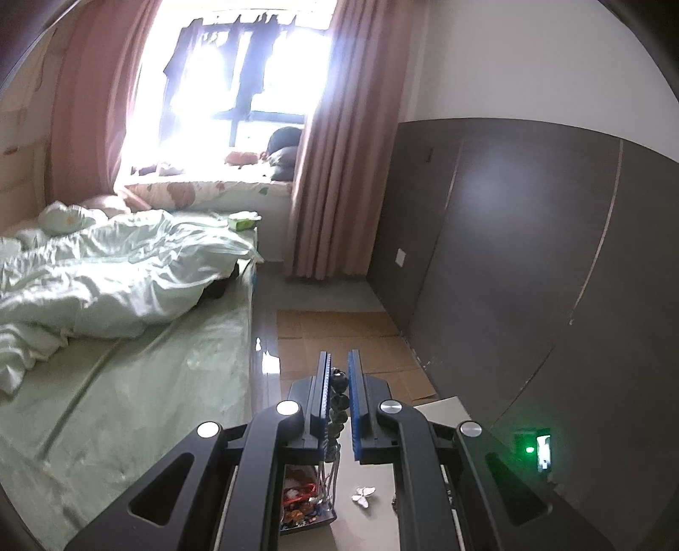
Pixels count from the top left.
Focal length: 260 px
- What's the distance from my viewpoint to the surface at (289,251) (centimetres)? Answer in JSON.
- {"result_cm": 165.9}
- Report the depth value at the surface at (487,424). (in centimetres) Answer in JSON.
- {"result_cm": 76.9}
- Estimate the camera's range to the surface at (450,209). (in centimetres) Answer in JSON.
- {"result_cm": 106.2}
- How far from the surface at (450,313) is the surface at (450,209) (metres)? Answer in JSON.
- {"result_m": 0.463}
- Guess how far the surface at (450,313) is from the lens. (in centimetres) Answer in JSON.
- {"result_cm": 106.6}
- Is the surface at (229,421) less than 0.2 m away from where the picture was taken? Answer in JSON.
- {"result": false}
